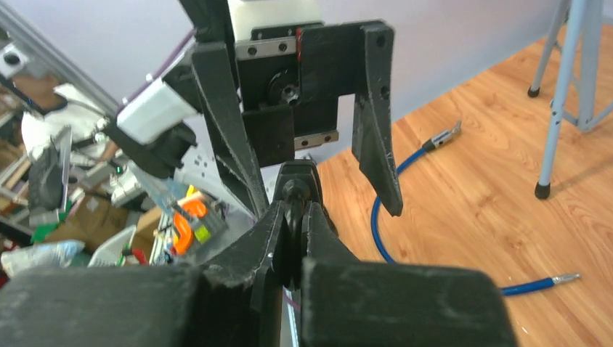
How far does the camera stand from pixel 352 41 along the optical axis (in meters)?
0.204

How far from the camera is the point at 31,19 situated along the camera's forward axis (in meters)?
0.586

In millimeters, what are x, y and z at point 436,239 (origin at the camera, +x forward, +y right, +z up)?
(545, 226, -116)

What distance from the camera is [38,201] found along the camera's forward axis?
619mm

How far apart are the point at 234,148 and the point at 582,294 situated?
48.4 cm

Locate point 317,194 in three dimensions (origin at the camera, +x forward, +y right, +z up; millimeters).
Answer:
(151, 5, -10)

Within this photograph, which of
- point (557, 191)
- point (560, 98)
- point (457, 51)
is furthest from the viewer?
point (457, 51)

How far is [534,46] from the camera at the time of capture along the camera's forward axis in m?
0.716

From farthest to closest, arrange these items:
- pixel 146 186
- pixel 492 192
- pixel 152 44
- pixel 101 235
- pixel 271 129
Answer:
pixel 101 235, pixel 146 186, pixel 152 44, pixel 492 192, pixel 271 129

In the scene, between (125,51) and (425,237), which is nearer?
(425,237)

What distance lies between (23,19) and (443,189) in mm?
865

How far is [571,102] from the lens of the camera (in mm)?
579

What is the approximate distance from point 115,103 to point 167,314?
81.6 centimetres

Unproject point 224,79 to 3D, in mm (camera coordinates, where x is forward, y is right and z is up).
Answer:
(177, -47, 54)

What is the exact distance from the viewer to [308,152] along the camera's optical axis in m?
0.891

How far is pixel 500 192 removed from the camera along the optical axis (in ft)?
1.775

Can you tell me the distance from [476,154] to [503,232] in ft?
0.583

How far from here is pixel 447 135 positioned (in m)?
0.660

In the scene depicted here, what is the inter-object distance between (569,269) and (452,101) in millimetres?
439

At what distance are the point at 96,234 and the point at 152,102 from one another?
2944 millimetres

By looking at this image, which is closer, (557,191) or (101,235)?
(557,191)

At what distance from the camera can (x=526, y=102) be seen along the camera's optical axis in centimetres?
63.0

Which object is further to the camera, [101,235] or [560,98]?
[101,235]
